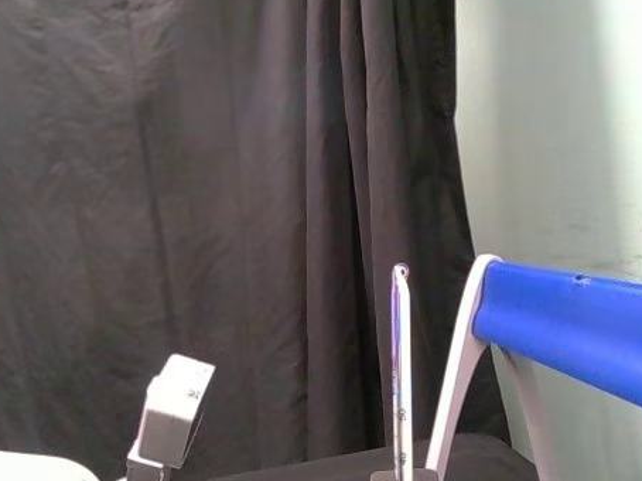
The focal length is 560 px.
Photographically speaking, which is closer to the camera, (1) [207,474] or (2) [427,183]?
(2) [427,183]

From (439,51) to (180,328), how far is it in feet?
2.540

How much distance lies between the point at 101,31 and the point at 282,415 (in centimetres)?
88.4

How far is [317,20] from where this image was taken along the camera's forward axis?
1.045m

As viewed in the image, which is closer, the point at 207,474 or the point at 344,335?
the point at 344,335

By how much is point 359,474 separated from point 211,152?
0.769 meters

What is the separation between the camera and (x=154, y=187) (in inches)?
48.44

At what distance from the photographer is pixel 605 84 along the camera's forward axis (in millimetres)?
863

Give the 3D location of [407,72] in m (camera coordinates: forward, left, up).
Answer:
(0.965, -0.150, 0.285)

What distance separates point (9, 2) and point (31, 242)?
19.99 inches

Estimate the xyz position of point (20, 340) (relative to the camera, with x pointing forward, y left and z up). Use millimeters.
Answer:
(1300, 677, -228)

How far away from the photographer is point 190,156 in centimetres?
121.4

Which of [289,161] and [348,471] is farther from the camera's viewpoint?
[289,161]

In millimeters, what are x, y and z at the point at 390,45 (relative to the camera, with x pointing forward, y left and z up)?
(921, -115, 313)

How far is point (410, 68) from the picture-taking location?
3.182 feet

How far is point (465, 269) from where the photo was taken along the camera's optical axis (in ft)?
3.412

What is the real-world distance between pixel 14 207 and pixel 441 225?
3.062 ft

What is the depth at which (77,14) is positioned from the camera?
1247 mm

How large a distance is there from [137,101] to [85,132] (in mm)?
135

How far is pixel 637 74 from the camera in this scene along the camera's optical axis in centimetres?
79.7

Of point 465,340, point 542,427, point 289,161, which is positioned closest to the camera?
point 465,340

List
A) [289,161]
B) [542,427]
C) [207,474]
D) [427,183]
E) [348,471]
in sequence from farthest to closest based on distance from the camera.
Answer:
[207,474], [289,161], [427,183], [348,471], [542,427]

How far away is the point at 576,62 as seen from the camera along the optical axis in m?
0.931
